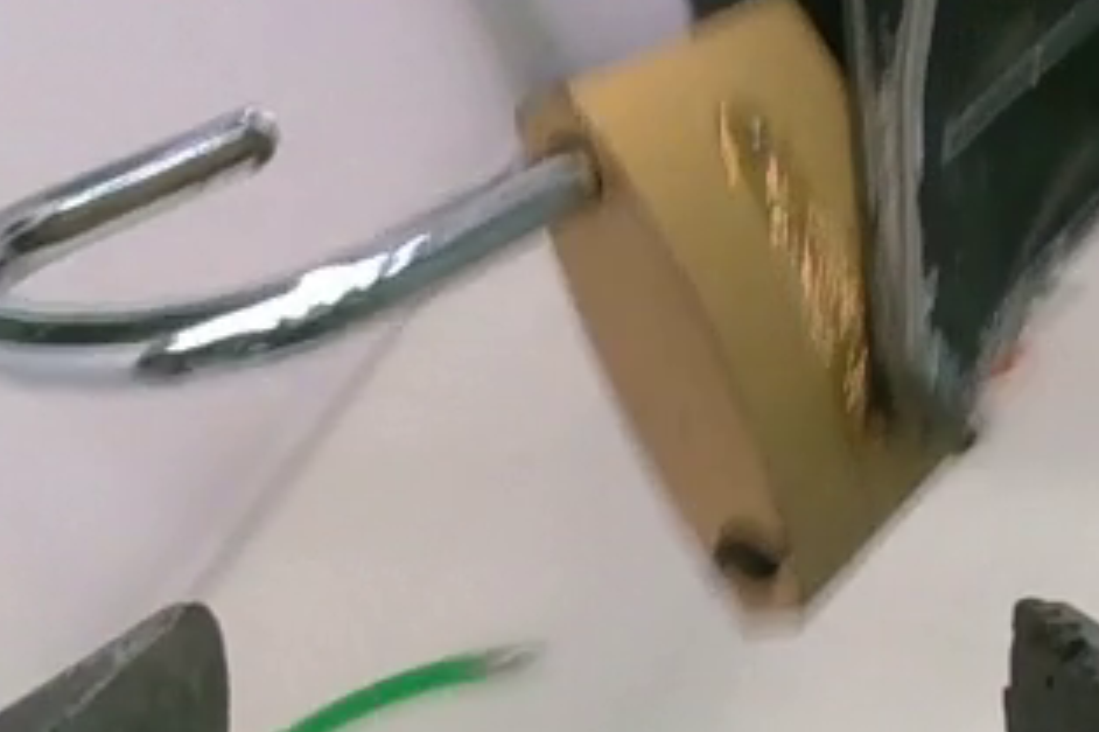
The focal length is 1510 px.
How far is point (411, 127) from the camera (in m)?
1.046
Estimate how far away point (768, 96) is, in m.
0.184
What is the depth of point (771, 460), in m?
0.171
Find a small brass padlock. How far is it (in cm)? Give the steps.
Position in the image: (715, 243)
Edges: (657, 49), (843, 570)
Apparent span = √((843 − 657)² + (570 − 49)²) = 553 px
Real span ≈ 6.4 cm
Distance from the camera = focal length × real span / apparent span = 1510 × 6.4 / 553 = 17.5 cm
